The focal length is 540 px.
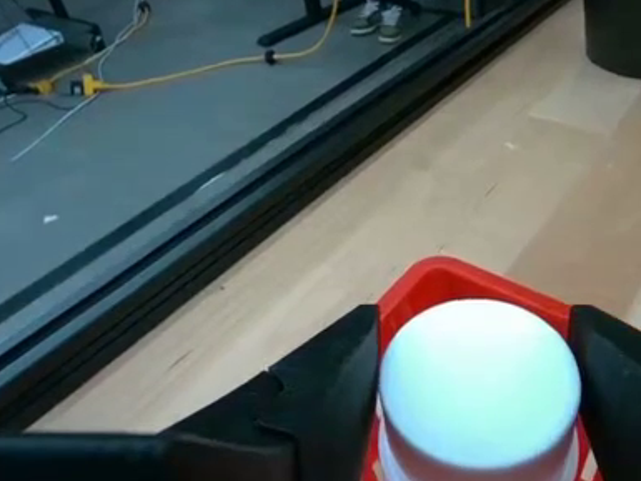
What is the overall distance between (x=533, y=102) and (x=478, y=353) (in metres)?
0.25

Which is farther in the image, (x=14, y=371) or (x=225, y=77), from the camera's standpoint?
(x=225, y=77)

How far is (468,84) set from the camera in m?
0.32

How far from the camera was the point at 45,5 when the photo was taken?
3.38m

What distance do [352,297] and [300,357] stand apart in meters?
0.12

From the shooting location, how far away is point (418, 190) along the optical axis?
249 mm

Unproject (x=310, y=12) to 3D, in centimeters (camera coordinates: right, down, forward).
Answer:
(-4.2, -114.5, 273.7)

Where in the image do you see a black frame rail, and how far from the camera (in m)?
(255, 205), 0.233 m

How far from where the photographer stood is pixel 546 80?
0.31 m

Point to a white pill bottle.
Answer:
(480, 385)

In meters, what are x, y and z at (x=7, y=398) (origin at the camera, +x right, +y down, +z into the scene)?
(-0.094, 0.049, 0.182)

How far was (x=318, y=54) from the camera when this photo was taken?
247.7 cm

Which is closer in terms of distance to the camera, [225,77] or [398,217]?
[398,217]

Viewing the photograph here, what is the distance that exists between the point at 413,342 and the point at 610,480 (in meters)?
0.04

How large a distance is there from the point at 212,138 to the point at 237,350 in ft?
6.32

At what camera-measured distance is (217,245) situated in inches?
8.82

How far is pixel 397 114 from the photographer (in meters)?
0.29

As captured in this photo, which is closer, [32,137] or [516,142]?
[516,142]

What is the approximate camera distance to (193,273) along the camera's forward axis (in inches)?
8.60

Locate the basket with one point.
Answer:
(430, 278)
